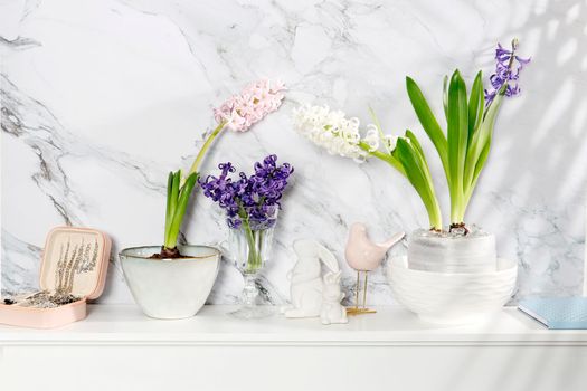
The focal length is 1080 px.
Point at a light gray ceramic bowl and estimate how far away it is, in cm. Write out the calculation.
Position in the image: (170, 279)
Opposite edges: (126, 280), (215, 278)
Apparent span = √((215 − 126)² + (280 − 278)²) = 89 px
Actual span ≈ 12.2 cm
Distance = focal length × actual span ÷ apparent span = 1080 × 12.2 ÷ 89 = 148.0 cm
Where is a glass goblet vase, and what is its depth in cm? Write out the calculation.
Position in the image: (252, 261)
Opposite edges: (249, 317), (253, 219)
Apparent span = √((253 − 249)² + (317 − 219)²) = 98 px
Actual span ≈ 14.0 cm
Distance = focal length × actual span ÷ apparent span = 1080 × 14.0 ÷ 98 = 154.3 cm
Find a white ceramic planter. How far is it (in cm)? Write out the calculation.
Position in the image: (452, 292)
Opposite edges: (391, 289), (512, 293)
Apparent span = √((512 − 391)² + (293 − 289)²) = 121 px
Actual span ≈ 16.6 cm
Distance = focal length × actual span ÷ apparent span = 1080 × 16.6 ÷ 121 = 148.2 cm
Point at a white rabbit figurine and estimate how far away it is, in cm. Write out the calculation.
Position in the image: (309, 278)
Opposite edges: (301, 316), (315, 241)
Apparent span = √((315 − 301)² + (316 − 241)²) = 76 px
Actual span ≈ 10.9 cm
Distance = focal length × actual span ÷ apparent span = 1080 × 10.9 ÷ 76 = 154.9 cm
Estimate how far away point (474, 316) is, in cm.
149.9
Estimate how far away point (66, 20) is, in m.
1.55
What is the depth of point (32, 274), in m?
1.59
